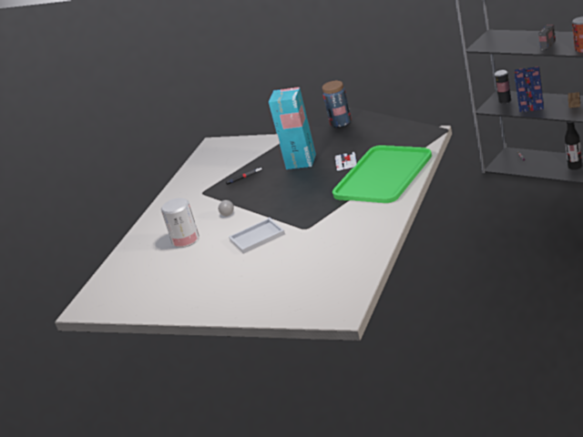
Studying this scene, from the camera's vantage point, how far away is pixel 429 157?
2.866 metres

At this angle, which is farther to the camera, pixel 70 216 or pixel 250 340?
pixel 70 216

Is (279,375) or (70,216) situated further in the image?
(70,216)

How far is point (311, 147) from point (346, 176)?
0.629ft

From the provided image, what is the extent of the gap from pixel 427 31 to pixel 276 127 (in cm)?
343.1

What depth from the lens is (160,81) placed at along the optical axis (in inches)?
254.00

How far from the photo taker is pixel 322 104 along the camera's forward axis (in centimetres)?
563.0

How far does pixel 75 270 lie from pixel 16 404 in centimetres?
88.7

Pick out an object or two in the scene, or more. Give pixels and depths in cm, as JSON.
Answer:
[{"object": "box", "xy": [292, 127], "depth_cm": 293.7}, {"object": "ball", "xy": [226, 208], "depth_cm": 283.0}]

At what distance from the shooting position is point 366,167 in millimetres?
2904

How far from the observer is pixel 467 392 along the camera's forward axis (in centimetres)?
343.8

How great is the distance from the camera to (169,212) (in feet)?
8.905

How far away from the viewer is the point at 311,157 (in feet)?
9.848

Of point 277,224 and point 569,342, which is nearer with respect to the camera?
point 277,224

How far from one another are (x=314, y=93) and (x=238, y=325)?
3497mm

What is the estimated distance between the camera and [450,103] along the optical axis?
5.290m

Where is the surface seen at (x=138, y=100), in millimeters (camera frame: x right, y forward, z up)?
(-890, 6265, 688)

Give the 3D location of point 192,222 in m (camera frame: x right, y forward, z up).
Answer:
(-0.253, 2.752, -0.011)
